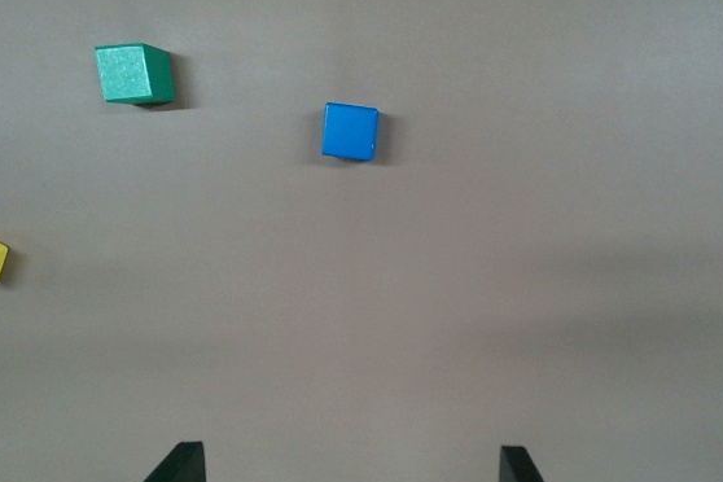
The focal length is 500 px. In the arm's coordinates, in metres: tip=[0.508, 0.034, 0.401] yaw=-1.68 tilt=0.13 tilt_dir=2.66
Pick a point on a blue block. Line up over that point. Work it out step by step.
Blue block: at (351, 125)
Going straight down, the gripper lands at: (394, 242)
Offset right in the picture ≈ -0.038 m
Offset up in the picture ≈ 0.123 m
Picture right, in the arm's axes = (cos(yaw), sin(yaw)) = (cos(-1.68), sin(-1.68)) = (-0.109, -0.994)
Picture up, in the arm's axes = (-sin(yaw), cos(yaw)) = (0.994, -0.109)
Move = offset right * picture right + offset up * picture up = -0.038 * (-0.109, -0.994) + 0.123 * (0.994, -0.109) = (0.126, 0.024) m
New position = tip + move = (0.508, 0.034) + (0.126, 0.024) = (0.634, 0.058) m
Distance to move = sqrt(0.126^2 + 0.024^2) = 0.128 m
Already lined up (within 0.02 m)? 0.128 >= 0.02, so no
